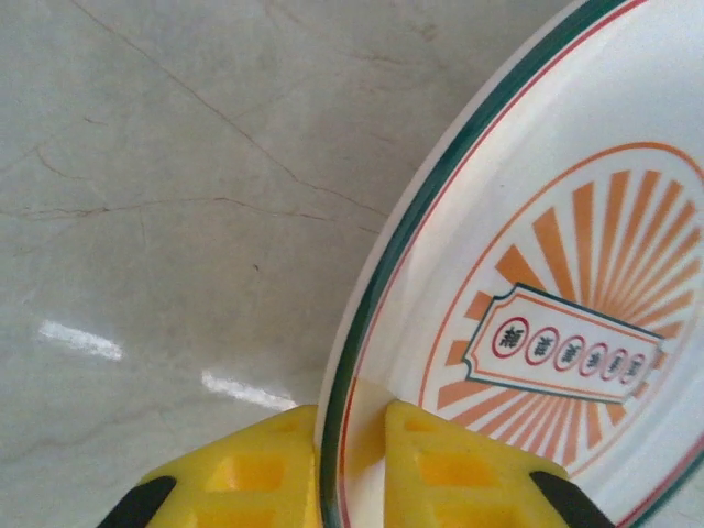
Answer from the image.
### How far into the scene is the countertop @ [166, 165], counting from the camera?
8.2 centimetres

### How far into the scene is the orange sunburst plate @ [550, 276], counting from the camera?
10.6 centimetres

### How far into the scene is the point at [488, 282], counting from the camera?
9.8 centimetres

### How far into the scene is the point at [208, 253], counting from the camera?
9.1 centimetres

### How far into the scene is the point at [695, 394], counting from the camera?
14.9 centimetres

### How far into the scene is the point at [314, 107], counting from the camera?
8.7 centimetres

